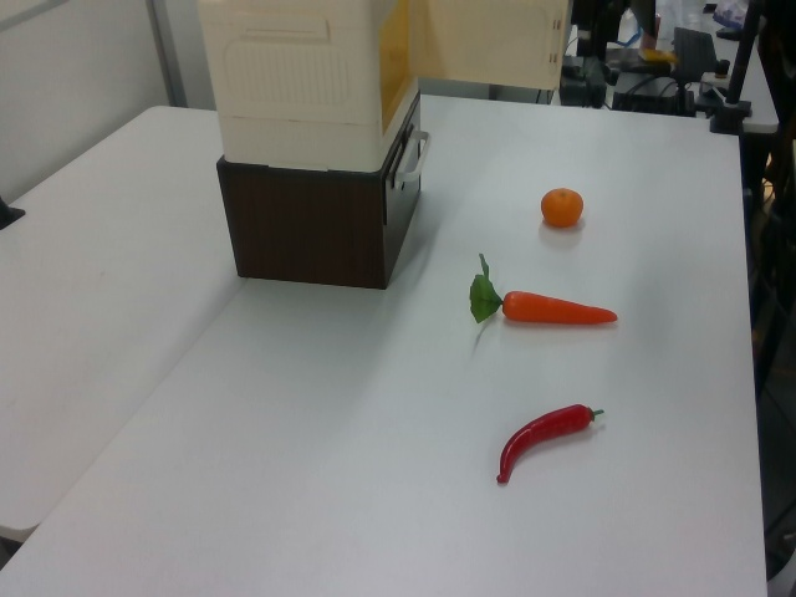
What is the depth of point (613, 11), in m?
1.104
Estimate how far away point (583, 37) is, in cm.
104.4
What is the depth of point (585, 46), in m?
1.048
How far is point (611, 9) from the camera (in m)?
1.104
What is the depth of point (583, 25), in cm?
102.0
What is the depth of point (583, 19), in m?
1.017
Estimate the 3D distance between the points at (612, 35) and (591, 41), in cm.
9.4
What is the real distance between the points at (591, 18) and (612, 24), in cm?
11.7
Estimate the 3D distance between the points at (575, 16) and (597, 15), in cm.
3.3
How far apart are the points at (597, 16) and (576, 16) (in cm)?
3.2
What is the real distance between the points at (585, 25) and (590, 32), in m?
0.024
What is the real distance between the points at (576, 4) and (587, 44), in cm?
5.8
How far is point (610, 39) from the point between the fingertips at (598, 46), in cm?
4.3
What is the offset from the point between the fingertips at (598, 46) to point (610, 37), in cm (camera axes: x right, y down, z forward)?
2.4, -2.2, 2.8
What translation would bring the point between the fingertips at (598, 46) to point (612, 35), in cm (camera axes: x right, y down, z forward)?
2.7, -2.5, 2.4
